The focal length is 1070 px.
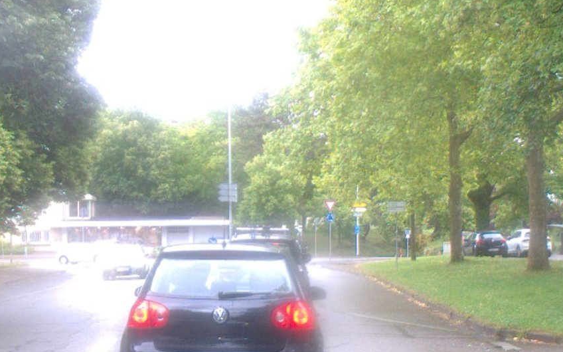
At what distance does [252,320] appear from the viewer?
8379 mm

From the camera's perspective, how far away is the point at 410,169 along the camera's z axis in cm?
4815

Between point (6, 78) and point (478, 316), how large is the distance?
12.4 metres

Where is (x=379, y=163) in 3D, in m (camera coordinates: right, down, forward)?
(4.48, -0.57, 49.18)

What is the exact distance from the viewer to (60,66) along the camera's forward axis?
2298cm

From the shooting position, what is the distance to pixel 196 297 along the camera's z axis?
27.7 ft

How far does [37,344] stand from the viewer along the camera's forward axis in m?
15.7

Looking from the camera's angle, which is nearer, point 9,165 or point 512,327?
point 512,327

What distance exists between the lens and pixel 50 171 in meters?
53.1

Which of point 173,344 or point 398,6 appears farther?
point 398,6

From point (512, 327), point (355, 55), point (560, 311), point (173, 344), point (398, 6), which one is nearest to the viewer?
point (173, 344)

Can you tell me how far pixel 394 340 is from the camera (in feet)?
54.5

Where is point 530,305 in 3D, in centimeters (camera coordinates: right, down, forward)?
(497, 244, 2125)

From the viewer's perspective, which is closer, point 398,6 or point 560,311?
point 560,311

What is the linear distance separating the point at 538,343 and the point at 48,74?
11.7 meters

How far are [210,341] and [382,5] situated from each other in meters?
23.6

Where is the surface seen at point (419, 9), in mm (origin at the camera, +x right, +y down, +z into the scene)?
(3592, -4118, 28217)

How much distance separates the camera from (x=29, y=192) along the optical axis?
53.7 metres

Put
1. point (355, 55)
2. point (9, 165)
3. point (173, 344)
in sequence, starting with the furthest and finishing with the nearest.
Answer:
point (9, 165)
point (355, 55)
point (173, 344)

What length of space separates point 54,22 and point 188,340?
15.3 meters

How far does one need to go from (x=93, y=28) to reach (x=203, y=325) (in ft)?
59.4

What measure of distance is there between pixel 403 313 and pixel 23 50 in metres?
11.4

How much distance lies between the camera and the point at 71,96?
2597 cm
